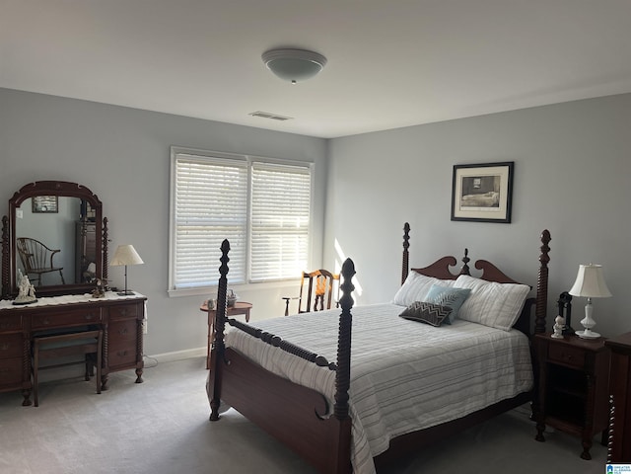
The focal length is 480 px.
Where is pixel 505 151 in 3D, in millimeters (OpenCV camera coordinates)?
(1652, -742, 4207)

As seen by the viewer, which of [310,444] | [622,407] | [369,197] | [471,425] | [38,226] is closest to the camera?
[622,407]

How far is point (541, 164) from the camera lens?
13.0 ft

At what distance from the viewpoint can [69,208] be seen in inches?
169

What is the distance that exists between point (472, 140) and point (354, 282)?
80.9 inches

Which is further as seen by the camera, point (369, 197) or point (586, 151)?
point (369, 197)

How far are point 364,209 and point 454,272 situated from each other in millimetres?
1361

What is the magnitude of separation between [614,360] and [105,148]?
4248 millimetres

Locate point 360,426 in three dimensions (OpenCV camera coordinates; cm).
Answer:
(24, 100, 255)

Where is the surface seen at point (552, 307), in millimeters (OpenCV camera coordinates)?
(1905, 566, 3883)

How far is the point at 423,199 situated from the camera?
490 cm

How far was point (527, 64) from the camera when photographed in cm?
295

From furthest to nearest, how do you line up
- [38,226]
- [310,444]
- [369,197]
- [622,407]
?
[369,197] → [38,226] → [310,444] → [622,407]

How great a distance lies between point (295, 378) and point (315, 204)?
336 cm

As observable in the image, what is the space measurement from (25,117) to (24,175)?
49cm

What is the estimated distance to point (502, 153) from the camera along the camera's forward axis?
13.9 ft

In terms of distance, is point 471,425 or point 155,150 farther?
point 155,150

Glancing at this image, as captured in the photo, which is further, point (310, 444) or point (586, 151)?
point (586, 151)

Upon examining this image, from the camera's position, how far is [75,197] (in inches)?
170

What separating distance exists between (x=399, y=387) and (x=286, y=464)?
888 mm

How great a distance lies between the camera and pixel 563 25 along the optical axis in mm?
2338

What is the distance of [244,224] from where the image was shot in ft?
17.7

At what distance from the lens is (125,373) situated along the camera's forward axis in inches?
179
